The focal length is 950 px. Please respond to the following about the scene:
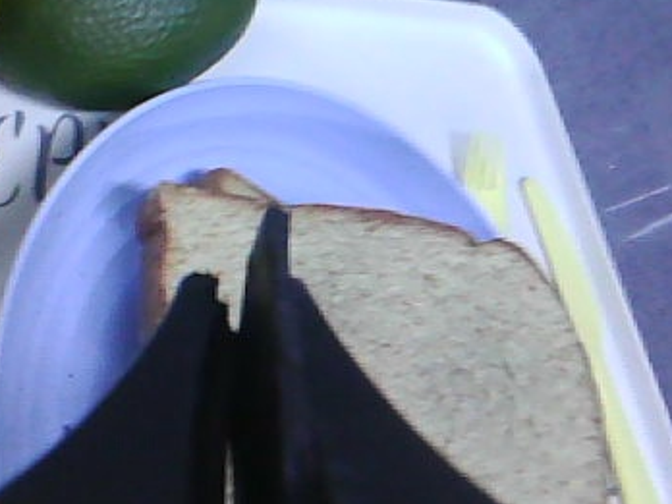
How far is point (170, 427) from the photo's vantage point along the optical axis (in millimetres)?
81

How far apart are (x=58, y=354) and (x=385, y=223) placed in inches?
4.16

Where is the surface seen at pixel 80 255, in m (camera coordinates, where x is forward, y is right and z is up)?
(0.275, -0.075, -0.001)

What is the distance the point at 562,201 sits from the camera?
1.507ft

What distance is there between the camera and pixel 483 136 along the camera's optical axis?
1.424 feet

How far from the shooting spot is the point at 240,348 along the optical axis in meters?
0.120

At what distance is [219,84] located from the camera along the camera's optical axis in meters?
0.293

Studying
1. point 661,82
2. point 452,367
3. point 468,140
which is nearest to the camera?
point 452,367

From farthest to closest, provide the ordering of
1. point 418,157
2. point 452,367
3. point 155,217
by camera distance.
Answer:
point 418,157, point 452,367, point 155,217

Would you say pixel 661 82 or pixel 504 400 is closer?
pixel 504 400

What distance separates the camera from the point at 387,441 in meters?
0.081

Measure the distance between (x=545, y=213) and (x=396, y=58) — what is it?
0.337 ft

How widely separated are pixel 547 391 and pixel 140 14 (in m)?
0.165

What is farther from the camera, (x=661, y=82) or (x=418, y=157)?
(x=661, y=82)

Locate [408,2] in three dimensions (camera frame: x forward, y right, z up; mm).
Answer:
(425, 33, 112)

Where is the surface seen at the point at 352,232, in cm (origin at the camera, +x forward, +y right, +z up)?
(29.1, 0.5, 0.6)

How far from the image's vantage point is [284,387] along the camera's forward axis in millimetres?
89

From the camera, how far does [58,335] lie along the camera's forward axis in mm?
266

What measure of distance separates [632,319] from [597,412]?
15.2 centimetres

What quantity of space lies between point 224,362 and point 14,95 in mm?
189

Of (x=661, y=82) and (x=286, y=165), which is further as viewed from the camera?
(x=661, y=82)

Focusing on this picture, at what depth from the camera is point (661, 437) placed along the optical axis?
445mm

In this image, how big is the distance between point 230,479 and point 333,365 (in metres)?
0.024
